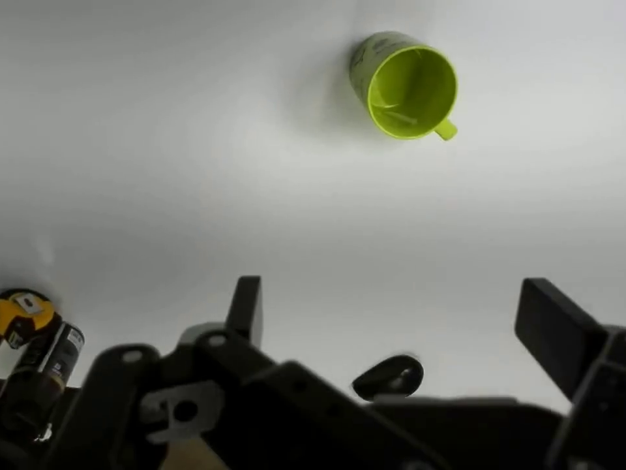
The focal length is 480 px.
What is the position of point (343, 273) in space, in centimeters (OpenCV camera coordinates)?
(4.2, 5.3, 66.2)

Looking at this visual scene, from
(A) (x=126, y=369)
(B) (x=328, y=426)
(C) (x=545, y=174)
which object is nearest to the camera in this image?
(B) (x=328, y=426)

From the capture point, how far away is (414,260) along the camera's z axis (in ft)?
2.176

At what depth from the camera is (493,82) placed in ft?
1.785

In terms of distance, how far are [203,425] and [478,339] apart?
2.341 ft

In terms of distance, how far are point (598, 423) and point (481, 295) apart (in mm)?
661

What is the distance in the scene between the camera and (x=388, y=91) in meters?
0.534

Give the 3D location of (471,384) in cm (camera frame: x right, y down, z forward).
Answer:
(26.7, 25.3, 81.4)

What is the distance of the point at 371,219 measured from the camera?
0.620 meters

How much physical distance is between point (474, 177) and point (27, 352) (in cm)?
60.6

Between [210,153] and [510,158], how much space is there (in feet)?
1.197

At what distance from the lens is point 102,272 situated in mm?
620

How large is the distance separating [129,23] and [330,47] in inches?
8.01

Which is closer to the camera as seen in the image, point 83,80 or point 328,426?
point 328,426

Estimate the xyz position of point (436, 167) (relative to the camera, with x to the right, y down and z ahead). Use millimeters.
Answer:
(152, -83, 592)

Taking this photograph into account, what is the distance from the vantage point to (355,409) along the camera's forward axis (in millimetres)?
86

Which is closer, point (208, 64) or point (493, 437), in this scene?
point (493, 437)

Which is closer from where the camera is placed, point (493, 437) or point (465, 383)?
point (493, 437)

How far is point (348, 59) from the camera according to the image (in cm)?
51.4

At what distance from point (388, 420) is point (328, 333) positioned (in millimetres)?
647

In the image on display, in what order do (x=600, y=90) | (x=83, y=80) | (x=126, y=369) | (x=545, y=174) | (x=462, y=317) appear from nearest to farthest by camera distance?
(x=126, y=369) < (x=83, y=80) < (x=600, y=90) < (x=545, y=174) < (x=462, y=317)

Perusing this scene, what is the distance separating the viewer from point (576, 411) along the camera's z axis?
0.282ft

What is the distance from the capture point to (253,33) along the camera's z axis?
489 millimetres
